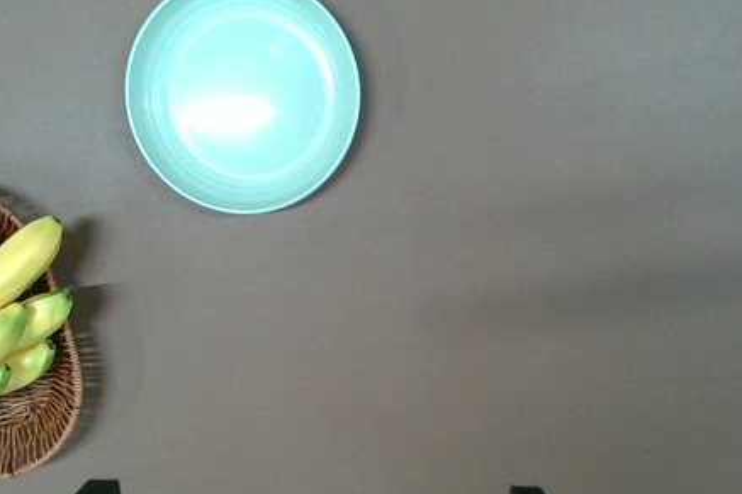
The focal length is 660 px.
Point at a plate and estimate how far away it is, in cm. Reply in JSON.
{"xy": [240, 73], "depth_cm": 56.4}
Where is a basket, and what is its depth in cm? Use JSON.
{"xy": [14, 433], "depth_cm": 61.8}
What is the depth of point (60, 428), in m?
0.601
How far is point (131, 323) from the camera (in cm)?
61.1
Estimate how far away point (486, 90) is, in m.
0.569
